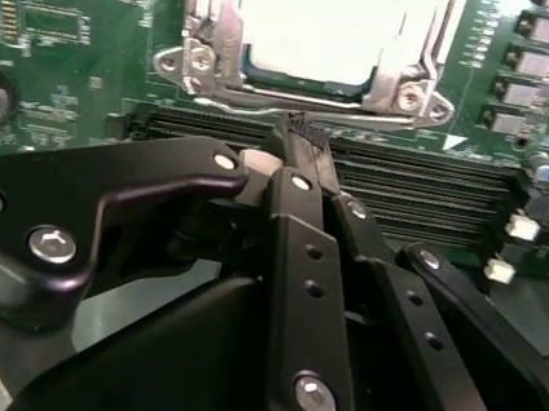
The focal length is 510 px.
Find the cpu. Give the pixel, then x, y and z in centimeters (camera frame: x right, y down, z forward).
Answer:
[325,1], at (1.5, -6.1, 15.0)

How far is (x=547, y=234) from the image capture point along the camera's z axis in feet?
0.661

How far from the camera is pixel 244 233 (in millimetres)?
112

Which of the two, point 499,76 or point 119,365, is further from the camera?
point 499,76

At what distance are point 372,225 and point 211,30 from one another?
0.268ft

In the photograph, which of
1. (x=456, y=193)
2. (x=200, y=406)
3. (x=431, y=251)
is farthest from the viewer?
(x=456, y=193)

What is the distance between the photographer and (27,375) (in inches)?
2.56

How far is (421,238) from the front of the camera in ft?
0.662

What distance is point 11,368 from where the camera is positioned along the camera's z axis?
65 mm

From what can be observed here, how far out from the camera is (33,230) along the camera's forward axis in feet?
0.234

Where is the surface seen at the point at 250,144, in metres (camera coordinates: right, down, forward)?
(-0.009, -0.022, 0.184)

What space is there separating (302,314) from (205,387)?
18mm

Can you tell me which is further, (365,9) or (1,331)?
(365,9)

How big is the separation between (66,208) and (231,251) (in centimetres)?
4.2

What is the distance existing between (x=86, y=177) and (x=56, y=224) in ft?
0.046

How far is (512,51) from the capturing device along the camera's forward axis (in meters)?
0.163

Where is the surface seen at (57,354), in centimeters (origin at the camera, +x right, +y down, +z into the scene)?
(-3.0, 2.0, 6.9)

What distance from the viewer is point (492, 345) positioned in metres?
0.100
